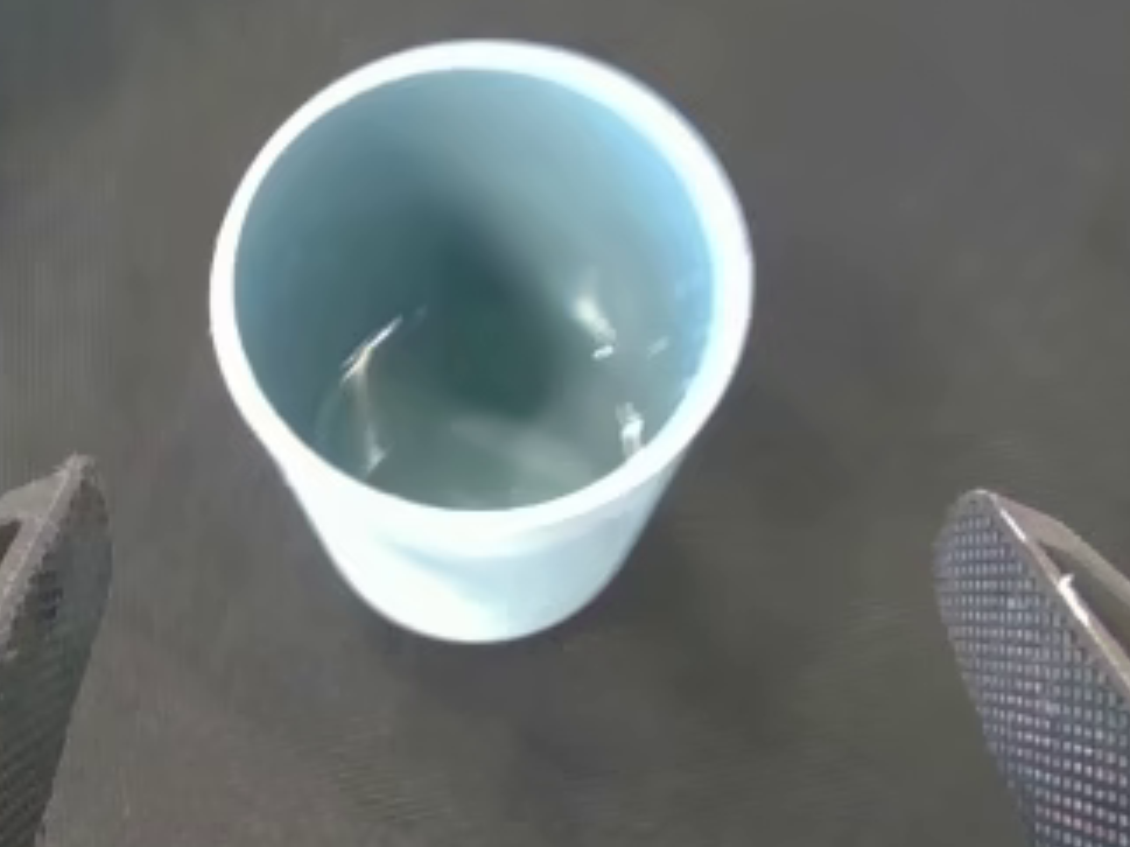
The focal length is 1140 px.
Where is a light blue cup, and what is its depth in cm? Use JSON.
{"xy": [477, 264], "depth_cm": 21.2}
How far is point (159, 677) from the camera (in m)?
0.241
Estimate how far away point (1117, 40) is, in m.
0.274
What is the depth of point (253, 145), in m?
0.272
